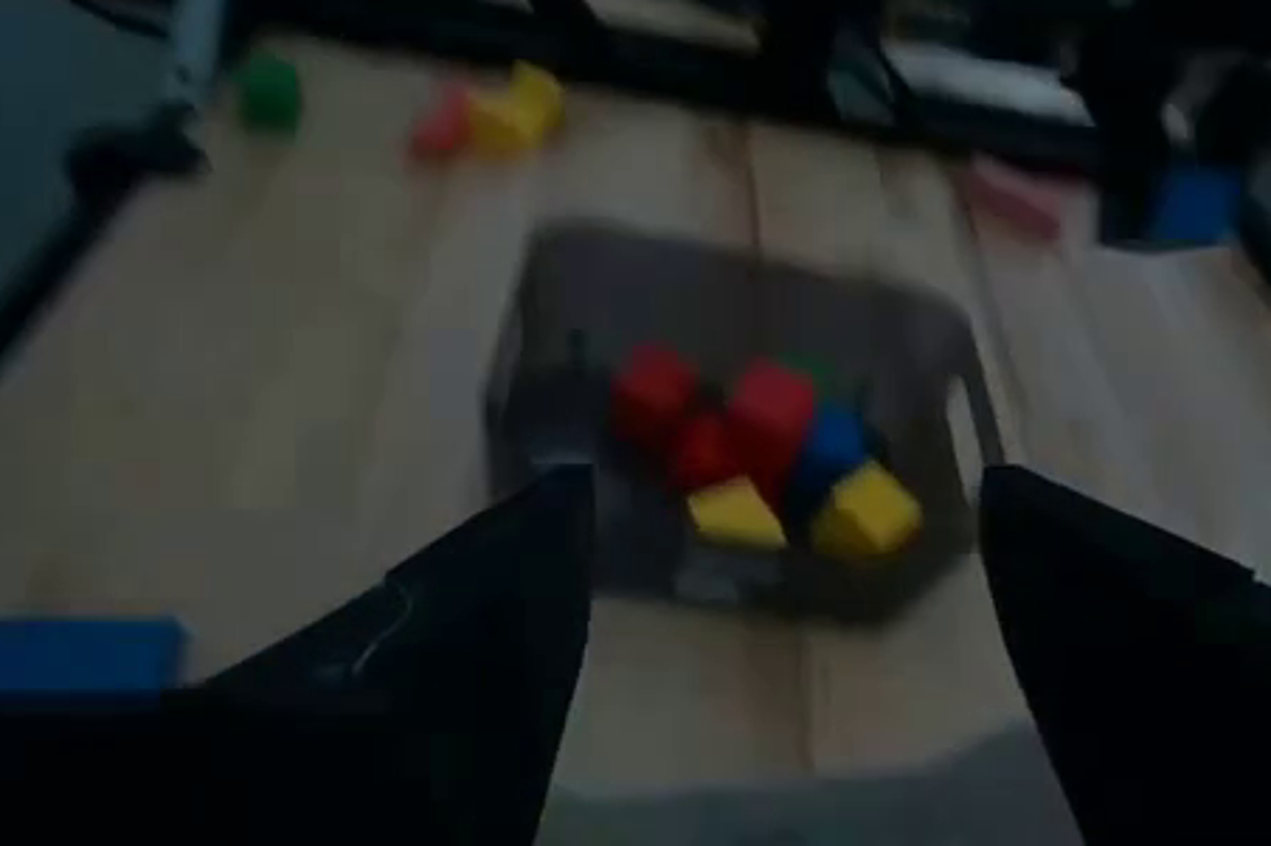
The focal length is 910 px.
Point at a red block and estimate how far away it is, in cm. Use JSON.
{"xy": [653, 386], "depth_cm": 39.4}
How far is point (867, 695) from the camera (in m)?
0.35
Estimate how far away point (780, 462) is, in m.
0.38
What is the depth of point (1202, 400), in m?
0.54
